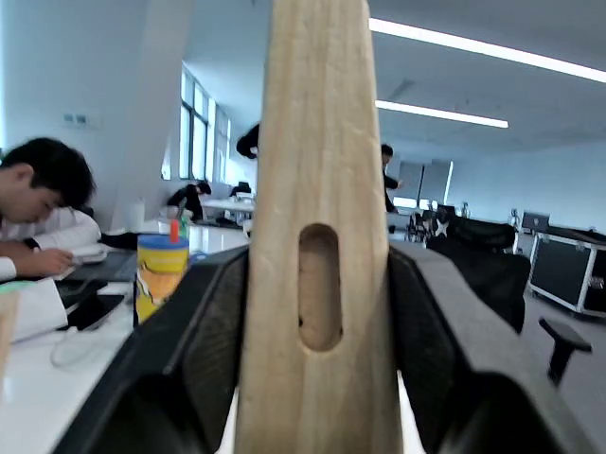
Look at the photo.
What's the depth of the point at (x=248, y=345) in this frame, in millimeters? No need to be exact. Answer in a sentence. Relative to the camera, the point at (x=248, y=345) sits at a depth of 71 mm.
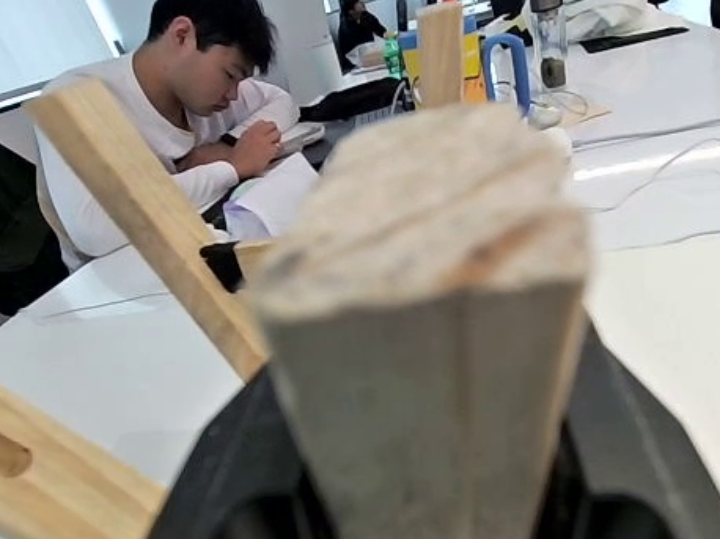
What's the depth of the point at (x=98, y=351) in this frame, in millimeters? No need to be exact. Answer in a sentence. Relative to the camera, the point at (x=98, y=351) sits at a depth of 556 mm.
